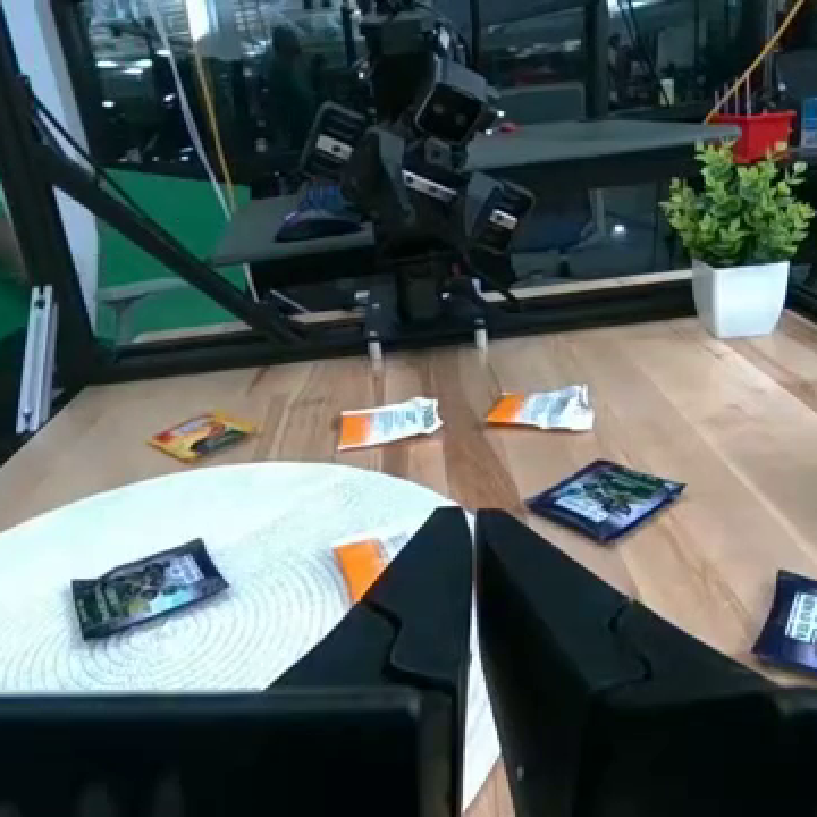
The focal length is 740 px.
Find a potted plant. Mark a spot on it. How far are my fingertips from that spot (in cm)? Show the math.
Where the fingertips would meet: at (483, 534), depth ≈ 10.9 cm
Potted plant: at (738, 219), depth ≈ 62.4 cm
Forward = object depth - fingertip depth = 62.4 - 10.9 = 51.5 cm
Right of the fingertips ≈ 26.8 cm
Down from the fingertips ≈ -18.0 cm
Total distance = √(forward² + right² + down²) = √(51.5² + 26.8² + (-18.0)²) = 60.8 cm
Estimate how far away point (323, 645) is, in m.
0.07
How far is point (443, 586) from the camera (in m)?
0.08
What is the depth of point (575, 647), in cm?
6.4
